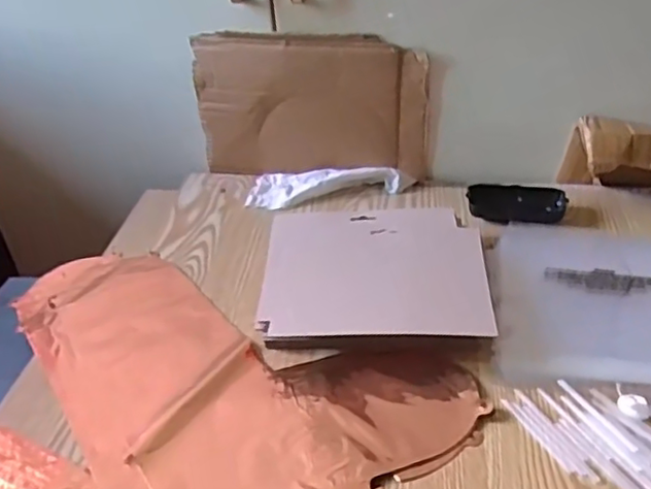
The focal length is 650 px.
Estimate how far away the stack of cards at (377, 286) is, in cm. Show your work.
Edge pixels: (259, 297), (490, 289)
Actual size ≈ 22.1 cm
Size in pixels = √((490 - 259)² + (297 - 289)²) = 231 px
Distance from the camera = focal length · actual size / size in pixels = 650 · 22.1 / 231 = 62.2 cm
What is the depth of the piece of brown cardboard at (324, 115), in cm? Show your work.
Edge pixels: (196, 100), (427, 104)
Actual size ≈ 27.8 cm
Size in pixels = √((427 - 196)² + (104 - 100)²) = 231 px
Distance from the camera = focal length · actual size / size in pixels = 650 · 27.8 / 231 = 78.2 cm
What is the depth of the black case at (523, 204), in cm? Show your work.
Edge pixels: (468, 201), (567, 205)
Actual size ≈ 11.4 cm
Size in pixels = √((567 - 468)² + (205 - 201)²) = 99 px
Distance from the camera = focal length · actual size / size in pixels = 650 · 11.4 / 99 = 74.8 cm
